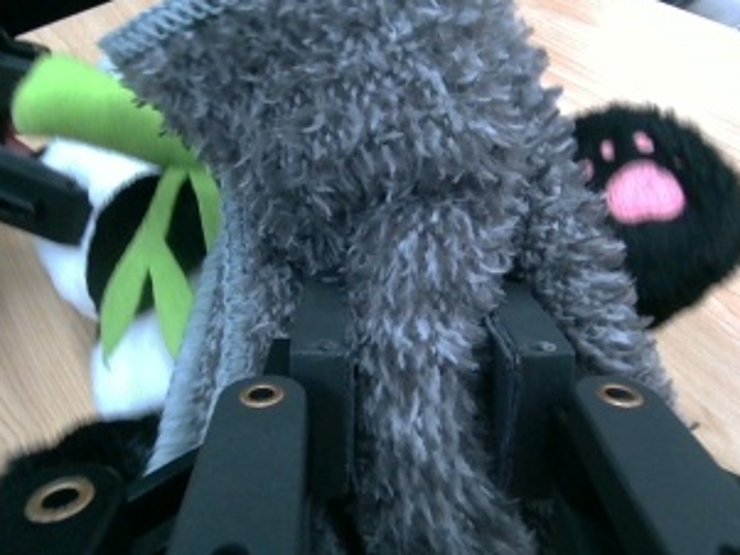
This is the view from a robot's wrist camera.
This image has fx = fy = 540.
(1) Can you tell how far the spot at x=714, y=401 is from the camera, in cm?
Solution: Maybe 19.6 cm.
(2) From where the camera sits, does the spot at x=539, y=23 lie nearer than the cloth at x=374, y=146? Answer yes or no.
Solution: no
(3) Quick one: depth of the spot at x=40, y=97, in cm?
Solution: It's roughly 11.7 cm from the lens.
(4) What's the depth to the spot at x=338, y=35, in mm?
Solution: I'd estimate 81 mm.
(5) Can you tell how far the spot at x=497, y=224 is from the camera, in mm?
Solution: It's roughly 86 mm from the lens.
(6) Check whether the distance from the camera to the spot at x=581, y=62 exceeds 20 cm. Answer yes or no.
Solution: yes
